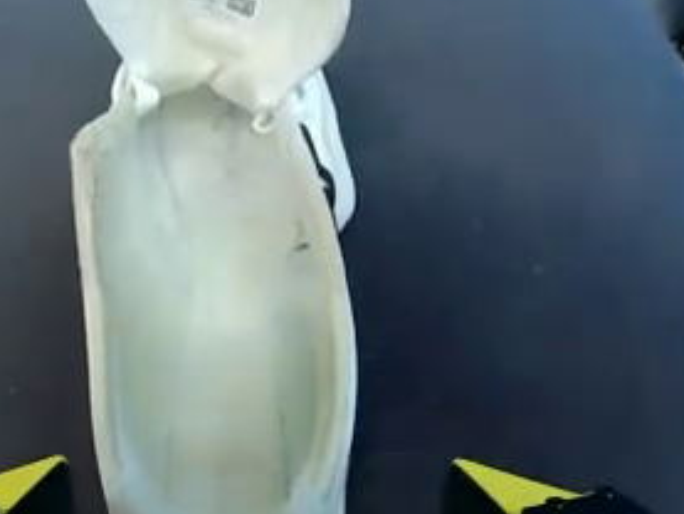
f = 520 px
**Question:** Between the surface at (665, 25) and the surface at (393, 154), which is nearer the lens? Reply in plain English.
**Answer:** Of the surface at (393, 154) and the surface at (665, 25), the camera is closer to the surface at (393, 154).

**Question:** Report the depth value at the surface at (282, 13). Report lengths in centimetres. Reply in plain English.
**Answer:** From the lens, the surface at (282, 13) is about 12.5 centimetres away.

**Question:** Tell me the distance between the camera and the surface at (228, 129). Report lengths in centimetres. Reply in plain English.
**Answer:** The distance from the camera to the surface at (228, 129) is 15.0 centimetres.

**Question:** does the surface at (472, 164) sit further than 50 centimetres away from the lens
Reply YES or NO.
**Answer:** NO

